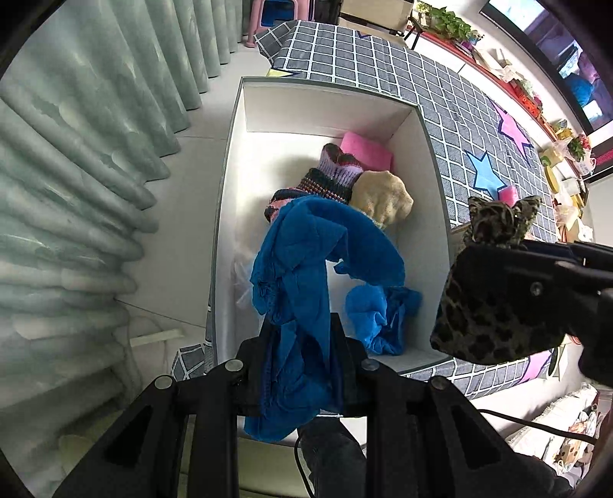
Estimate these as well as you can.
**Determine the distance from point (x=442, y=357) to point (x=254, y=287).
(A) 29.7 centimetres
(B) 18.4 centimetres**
B

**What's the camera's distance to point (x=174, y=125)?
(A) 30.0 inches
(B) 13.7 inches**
A

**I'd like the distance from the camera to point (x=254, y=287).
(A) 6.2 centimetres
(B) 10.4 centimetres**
B

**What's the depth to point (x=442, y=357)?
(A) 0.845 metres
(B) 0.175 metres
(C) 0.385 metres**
B

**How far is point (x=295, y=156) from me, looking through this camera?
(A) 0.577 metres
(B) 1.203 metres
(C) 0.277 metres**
C

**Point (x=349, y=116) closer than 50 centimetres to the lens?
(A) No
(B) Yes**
B

